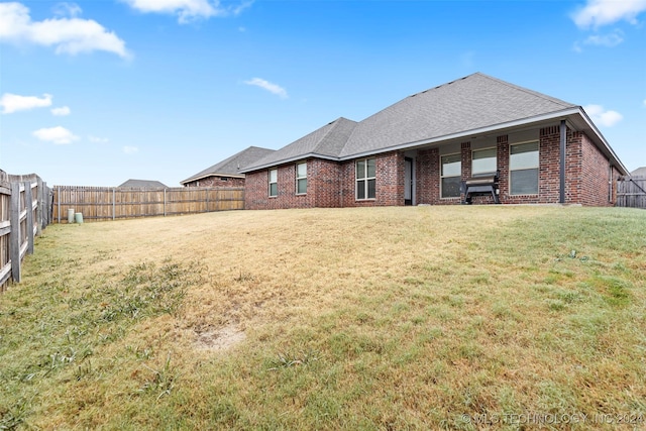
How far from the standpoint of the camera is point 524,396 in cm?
198

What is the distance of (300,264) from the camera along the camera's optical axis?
5.04 metres

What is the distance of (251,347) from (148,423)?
975 millimetres

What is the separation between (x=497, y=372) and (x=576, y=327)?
1125 millimetres

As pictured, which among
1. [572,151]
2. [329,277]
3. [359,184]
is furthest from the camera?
[359,184]

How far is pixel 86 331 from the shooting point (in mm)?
3289

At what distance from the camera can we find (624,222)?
5910 mm

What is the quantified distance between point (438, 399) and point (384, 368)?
46 centimetres

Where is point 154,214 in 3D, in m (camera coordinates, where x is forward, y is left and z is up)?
(18.38, 10.53, 0.06)

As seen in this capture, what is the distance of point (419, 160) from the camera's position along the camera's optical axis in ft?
43.7

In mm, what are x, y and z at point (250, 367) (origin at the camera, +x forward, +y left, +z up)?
(2539, 625, -1320)

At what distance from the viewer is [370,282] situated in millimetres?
4125

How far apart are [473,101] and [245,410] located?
45.1ft

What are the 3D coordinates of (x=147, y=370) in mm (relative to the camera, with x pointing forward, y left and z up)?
(2549, 1523, -1351)

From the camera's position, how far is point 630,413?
5.92 ft

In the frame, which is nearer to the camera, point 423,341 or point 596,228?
point 423,341

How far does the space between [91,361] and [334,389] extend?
7.53ft

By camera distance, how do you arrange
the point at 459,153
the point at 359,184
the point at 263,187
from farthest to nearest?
1. the point at 263,187
2. the point at 359,184
3. the point at 459,153

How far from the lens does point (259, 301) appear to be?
12.7ft

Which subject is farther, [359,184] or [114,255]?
[359,184]

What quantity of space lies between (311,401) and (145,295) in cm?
326

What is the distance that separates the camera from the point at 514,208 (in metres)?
8.79

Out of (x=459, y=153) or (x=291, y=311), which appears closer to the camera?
(x=291, y=311)
